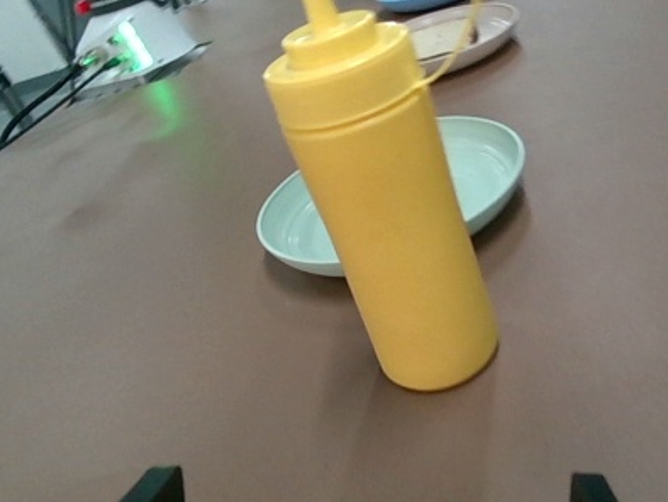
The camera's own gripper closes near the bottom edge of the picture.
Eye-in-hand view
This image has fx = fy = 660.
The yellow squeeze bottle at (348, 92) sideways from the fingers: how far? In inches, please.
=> left: 0.7
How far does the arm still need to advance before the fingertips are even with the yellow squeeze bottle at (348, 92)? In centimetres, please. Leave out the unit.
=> 9.3
